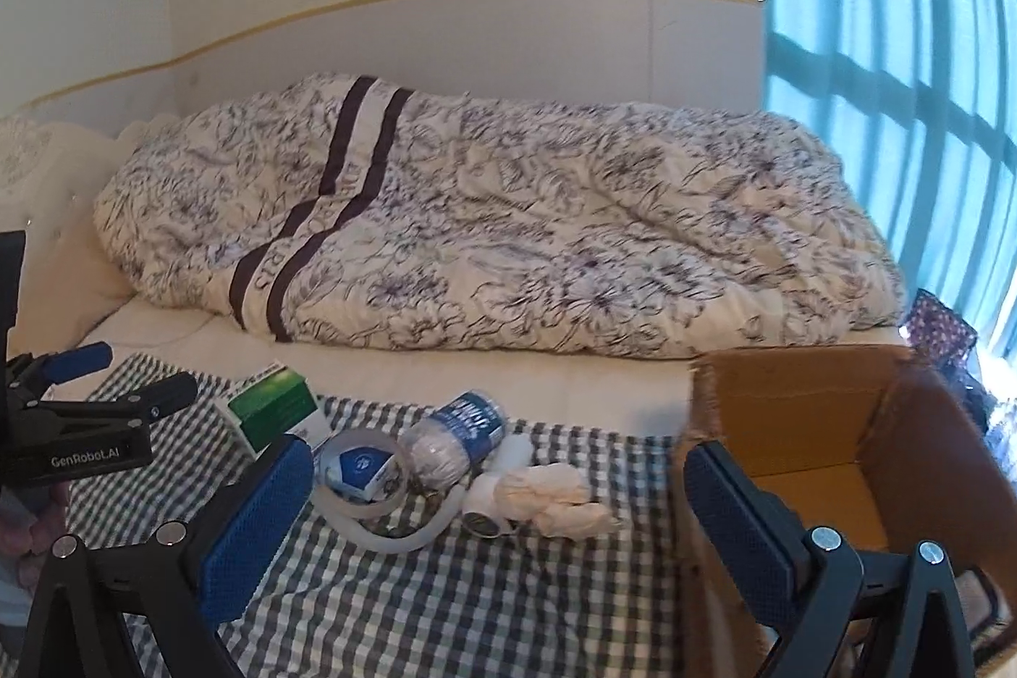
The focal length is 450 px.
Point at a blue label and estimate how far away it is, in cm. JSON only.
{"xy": [470, 417], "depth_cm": 37.7}
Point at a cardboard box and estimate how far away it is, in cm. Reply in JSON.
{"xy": [861, 437], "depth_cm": 29.9}
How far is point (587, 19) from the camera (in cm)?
96.8
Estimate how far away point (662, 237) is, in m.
0.575
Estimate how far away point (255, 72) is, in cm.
116.9
